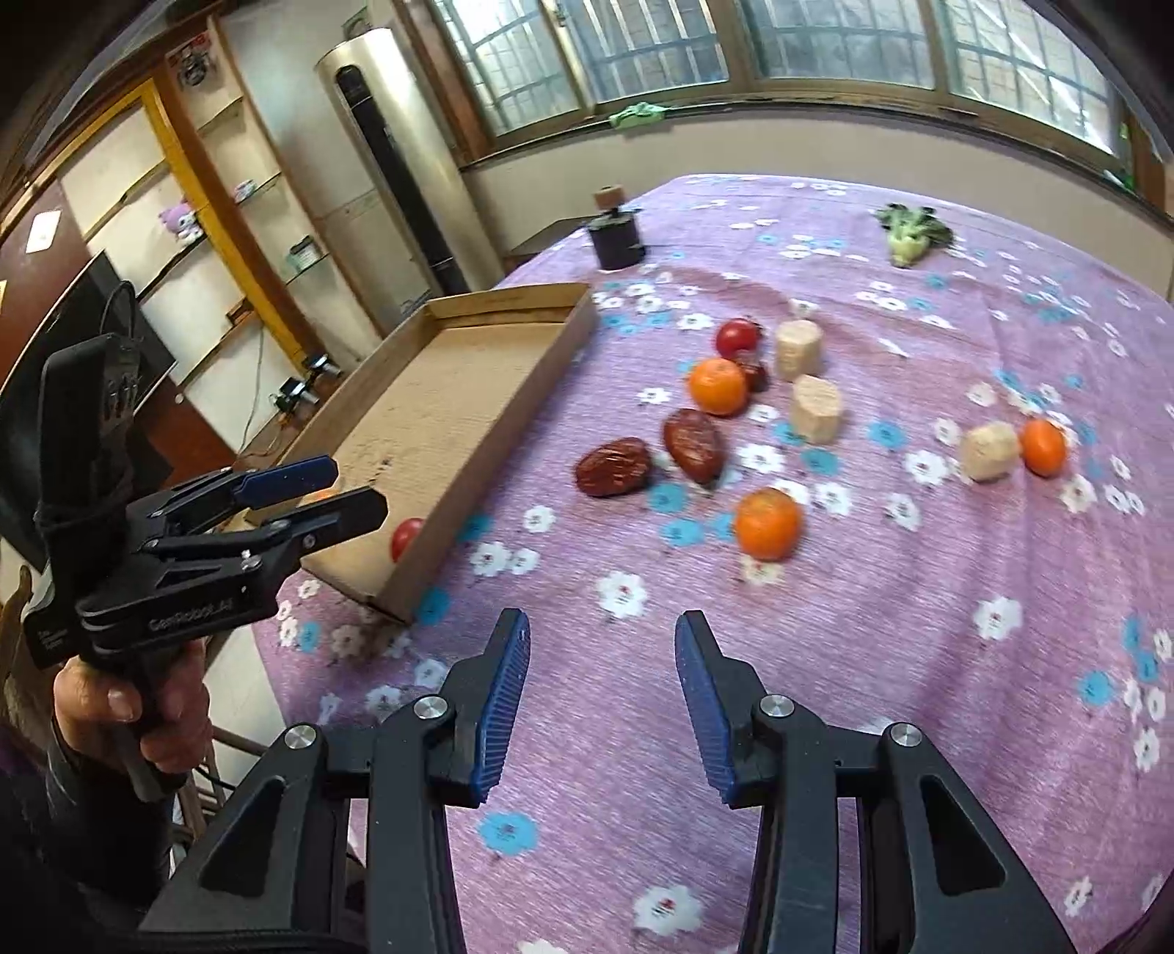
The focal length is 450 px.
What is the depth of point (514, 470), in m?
0.291
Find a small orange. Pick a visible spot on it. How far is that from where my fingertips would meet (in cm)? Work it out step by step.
Where the fingertips would meet: pixel (602, 630), depth ≈ 12.9 cm
Small orange: pixel (768, 521), depth ≈ 18.6 cm
Forward = object depth - fingertip depth = 18.6 - 12.9 = 5.7 cm
Right of the fingertips ≈ 7.2 cm
Down from the fingertips ≈ -3.0 cm
Distance = sqrt(forward^2 + right^2 + down^2) = sqrt(5.7^2 + 7.2^2 + (-3.0)^2) = 9.7 cm
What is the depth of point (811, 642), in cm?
17.0
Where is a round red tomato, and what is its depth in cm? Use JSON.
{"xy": [735, 336], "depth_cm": 27.9}
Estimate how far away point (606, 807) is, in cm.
15.2
